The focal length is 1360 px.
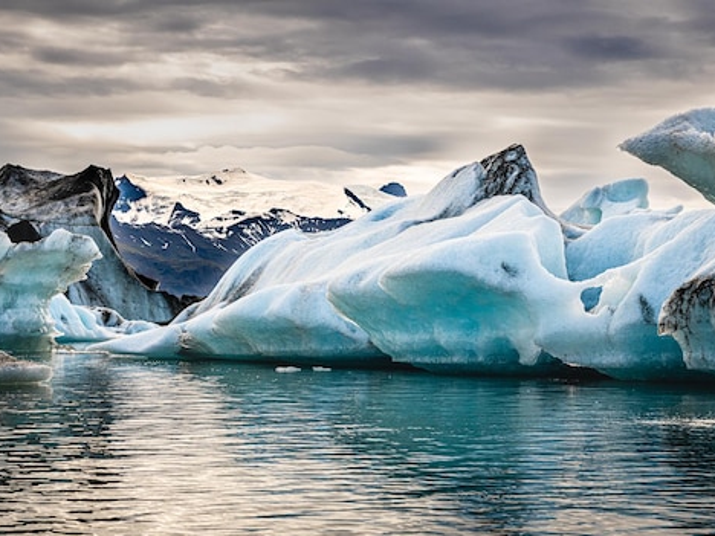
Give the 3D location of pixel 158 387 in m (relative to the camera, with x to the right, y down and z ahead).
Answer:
(-3.45, 2.06, 23.49)

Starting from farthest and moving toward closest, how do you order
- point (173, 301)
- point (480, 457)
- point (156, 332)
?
point (173, 301) > point (156, 332) > point (480, 457)

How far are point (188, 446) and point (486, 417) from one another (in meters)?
4.59

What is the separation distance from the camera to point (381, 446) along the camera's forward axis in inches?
529

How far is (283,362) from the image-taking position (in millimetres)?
32926

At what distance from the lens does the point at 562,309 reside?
2331cm

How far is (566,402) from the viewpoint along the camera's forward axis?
757 inches

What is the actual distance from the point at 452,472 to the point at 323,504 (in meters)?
2.13

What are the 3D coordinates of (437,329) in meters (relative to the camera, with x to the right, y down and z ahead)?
(1.52, 1.16, 25.81)

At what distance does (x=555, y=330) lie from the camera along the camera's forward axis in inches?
911

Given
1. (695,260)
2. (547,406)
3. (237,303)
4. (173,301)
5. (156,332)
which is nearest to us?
(547,406)

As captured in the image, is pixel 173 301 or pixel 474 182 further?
pixel 173 301

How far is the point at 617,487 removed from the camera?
415 inches

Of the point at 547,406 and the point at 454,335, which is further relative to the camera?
the point at 454,335

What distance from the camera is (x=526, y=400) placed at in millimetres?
19470

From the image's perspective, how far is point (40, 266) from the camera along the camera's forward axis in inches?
1538

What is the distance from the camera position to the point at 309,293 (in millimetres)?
29462

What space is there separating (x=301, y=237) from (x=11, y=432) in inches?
1032

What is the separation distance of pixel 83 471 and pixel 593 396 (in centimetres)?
1072

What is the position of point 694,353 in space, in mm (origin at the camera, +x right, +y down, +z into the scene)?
(5063, 1286, 20457)

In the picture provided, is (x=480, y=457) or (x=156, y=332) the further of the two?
(x=156, y=332)

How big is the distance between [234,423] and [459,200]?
19.5 meters

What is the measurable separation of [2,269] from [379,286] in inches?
661
